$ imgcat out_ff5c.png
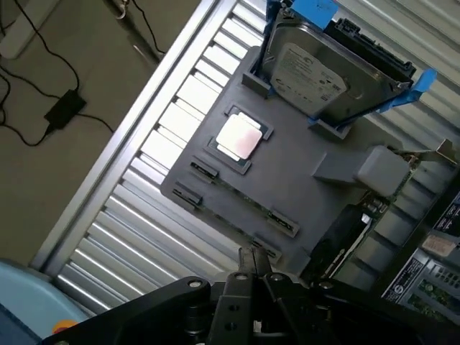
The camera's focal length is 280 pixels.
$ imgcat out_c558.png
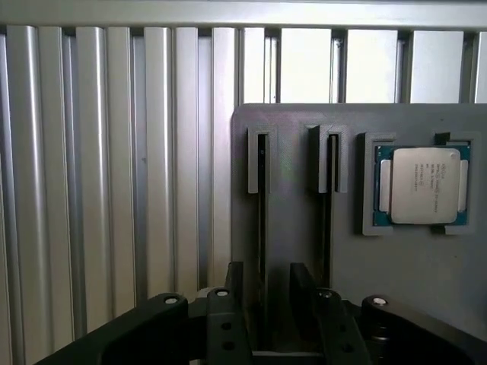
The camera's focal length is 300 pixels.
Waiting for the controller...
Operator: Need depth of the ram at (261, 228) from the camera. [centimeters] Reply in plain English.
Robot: It's 17.1 centimetres away.
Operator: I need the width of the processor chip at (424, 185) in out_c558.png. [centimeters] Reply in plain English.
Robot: That'd be about 3.9 centimetres.
